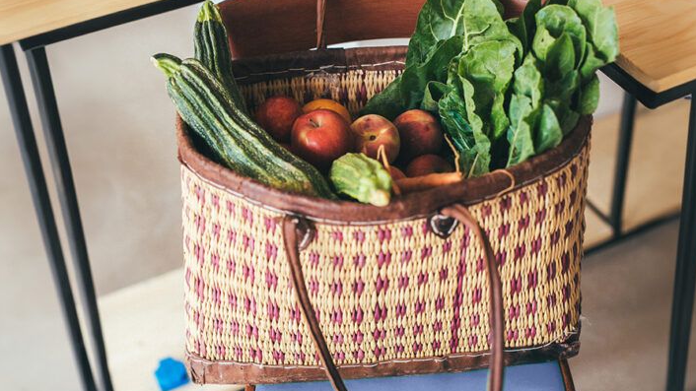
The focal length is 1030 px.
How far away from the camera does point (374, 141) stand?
1.24m

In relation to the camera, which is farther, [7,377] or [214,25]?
[7,377]

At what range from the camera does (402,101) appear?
1317 millimetres

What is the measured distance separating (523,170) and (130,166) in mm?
1597

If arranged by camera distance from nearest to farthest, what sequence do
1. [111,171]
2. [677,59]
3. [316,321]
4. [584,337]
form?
1. [316,321]
2. [677,59]
3. [584,337]
4. [111,171]

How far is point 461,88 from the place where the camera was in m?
1.24

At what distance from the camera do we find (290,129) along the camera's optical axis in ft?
4.22

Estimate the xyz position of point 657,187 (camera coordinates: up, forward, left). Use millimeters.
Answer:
(18, 2312, -699)

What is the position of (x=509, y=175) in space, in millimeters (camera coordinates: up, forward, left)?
(21, 1070, -168)

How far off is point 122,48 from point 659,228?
1.22 m

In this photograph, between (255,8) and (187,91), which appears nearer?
(187,91)

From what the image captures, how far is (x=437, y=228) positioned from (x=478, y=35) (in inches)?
11.8

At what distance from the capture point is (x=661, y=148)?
7.91 feet

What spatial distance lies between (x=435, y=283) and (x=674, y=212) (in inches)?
50.9

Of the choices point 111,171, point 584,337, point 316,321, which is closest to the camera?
point 316,321

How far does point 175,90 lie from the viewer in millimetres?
1171

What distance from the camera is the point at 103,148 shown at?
2578 mm

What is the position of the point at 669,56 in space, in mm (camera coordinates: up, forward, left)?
(175, 1288, -405)

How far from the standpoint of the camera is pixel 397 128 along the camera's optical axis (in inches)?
50.4

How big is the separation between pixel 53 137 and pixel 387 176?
632 mm

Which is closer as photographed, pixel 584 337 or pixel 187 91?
pixel 187 91

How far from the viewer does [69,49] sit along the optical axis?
2.96 meters

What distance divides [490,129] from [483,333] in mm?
238
